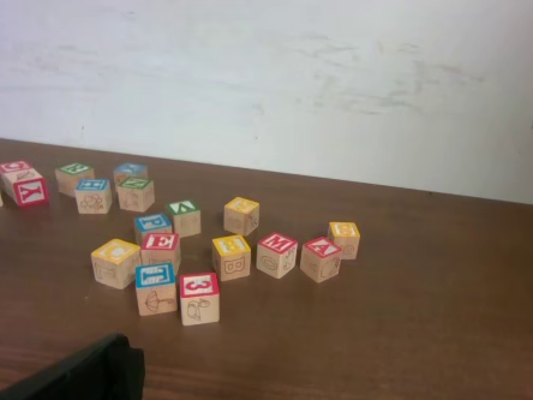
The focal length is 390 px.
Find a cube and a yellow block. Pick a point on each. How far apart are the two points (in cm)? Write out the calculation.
Cube: at (277, 246), depth ≈ 39.2 cm
Yellow block: at (229, 245), depth ≈ 38.2 cm
Gap across the image ≈ 4.6 cm
Depth gap = 39.2 - 38.2 = 1.0 cm
Total distance = √(gap across the image² + depth gap²) = √(4.6² + 1.0²) = 4.7 cm
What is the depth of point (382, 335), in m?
0.346
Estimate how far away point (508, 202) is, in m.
0.657
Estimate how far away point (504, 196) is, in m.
0.652
